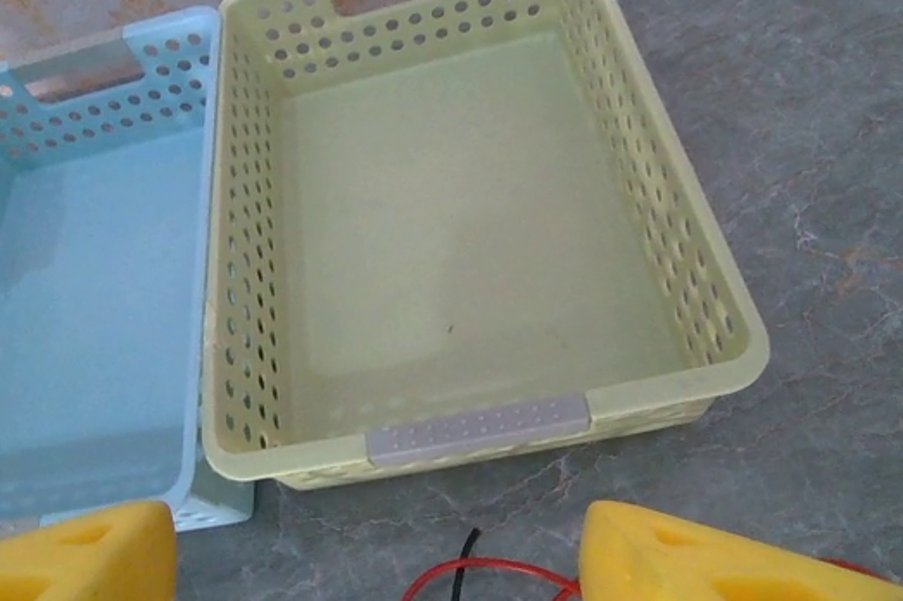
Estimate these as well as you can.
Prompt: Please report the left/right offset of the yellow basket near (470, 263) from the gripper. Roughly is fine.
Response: right: 5cm

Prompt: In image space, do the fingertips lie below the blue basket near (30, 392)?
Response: yes

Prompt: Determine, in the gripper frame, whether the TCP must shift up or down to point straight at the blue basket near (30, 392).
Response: down

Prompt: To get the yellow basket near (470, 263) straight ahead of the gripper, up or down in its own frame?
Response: down

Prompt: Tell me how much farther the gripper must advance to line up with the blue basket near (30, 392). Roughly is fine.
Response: around 25cm

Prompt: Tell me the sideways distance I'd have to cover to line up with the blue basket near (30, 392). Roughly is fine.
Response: left: 20cm

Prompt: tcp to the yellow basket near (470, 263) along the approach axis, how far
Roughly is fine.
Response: around 26cm

